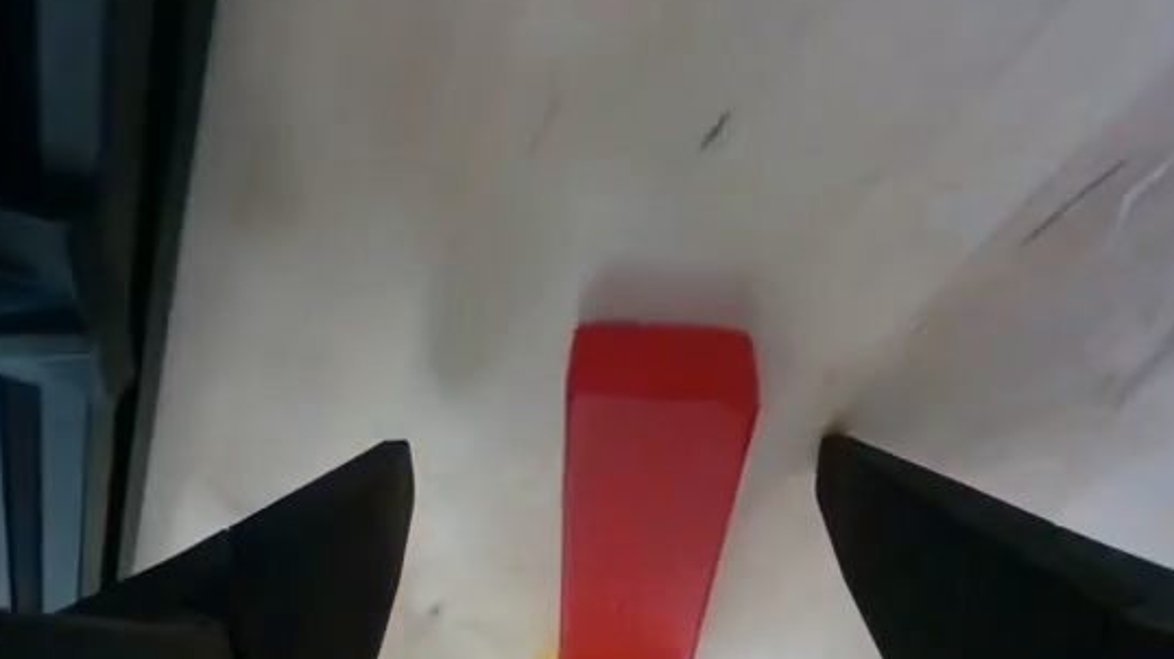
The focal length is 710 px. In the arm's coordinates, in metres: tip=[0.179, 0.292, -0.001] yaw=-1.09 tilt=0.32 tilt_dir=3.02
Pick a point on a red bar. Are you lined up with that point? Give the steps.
Red bar: at (653, 494)
Spot straight below the gripper: (615, 473)
Error right in the image ≈ 0.006 m
Error up in the image ≈ 0.005 m (measured parallel to the ground, though from here the point appears below the landing spot)
Image right, in the arm's axes = (cos(yaw), sin(yaw)) = (cos(-1.09), sin(-1.09)) = (0.462, -0.887)
Image up, in the arm's axes = (-sin(yaw), cos(yaw)) = (0.887, 0.462)
Move = error right × image right + error up × image up = 0.006 × (0.462, -0.887) + 0.005 × (0.887, 0.462) = (0.007, -0.003) m
New position = tip + move = (0.179, 0.292) + (0.007, -0.003) = (0.186, 0.289) m
Length of the move = √(0.007² + (-0.003)²) = 0.008 m
Lined up (within 0.02 m)? 0.008 < 0.02, so yes
